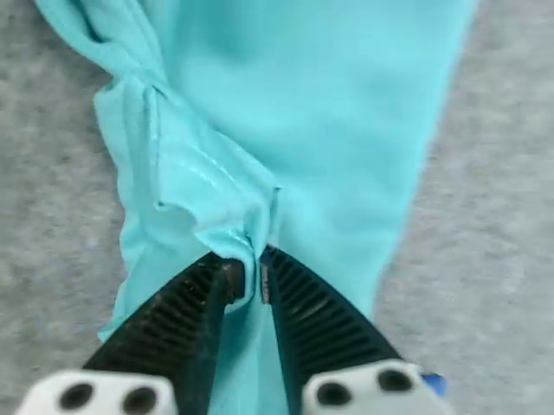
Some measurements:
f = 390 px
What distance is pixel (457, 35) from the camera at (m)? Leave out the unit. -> 0.134
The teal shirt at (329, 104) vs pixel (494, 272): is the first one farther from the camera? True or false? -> false
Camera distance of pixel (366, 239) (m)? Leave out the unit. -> 0.163
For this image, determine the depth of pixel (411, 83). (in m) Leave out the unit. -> 0.137
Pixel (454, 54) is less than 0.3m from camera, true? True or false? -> true
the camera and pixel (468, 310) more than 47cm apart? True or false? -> false
